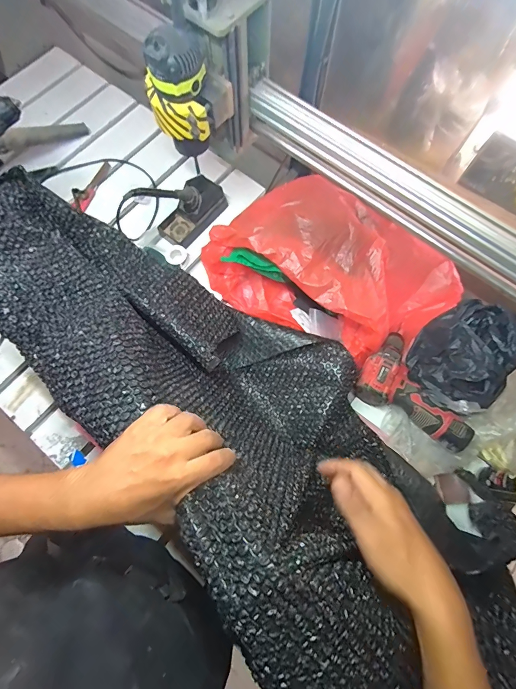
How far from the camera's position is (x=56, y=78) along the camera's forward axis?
0.84 metres

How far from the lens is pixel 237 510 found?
0.32 meters

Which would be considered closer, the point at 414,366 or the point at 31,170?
the point at 414,366

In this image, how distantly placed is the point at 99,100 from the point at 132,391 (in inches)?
33.07

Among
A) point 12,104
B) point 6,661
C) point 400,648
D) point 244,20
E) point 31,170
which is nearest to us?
point 6,661

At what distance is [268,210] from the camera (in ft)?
1.98

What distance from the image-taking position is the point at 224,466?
34.1cm

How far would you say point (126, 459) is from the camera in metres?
0.32

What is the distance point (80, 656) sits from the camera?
0.820 feet

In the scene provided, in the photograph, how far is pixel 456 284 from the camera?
1.968 ft

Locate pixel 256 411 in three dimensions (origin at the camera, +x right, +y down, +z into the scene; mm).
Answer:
(-3, 118, 592)

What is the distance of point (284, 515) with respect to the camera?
1.156 ft

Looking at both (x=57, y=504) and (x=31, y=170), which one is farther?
(x=31, y=170)

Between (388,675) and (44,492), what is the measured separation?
376 mm

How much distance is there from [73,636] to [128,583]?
0.359 feet

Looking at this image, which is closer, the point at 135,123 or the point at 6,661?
the point at 6,661

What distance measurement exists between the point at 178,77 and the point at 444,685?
2.338 feet

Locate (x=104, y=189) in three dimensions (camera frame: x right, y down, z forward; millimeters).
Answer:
(-349, -351, 761)

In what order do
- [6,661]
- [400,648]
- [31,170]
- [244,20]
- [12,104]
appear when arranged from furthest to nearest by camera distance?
[31,170]
[12,104]
[244,20]
[400,648]
[6,661]

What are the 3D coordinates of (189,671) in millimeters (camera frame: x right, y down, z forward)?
(-66, 315, 323)

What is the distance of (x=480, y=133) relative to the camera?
967 mm

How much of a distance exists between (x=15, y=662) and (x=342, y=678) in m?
0.27

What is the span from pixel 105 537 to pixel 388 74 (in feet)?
3.56
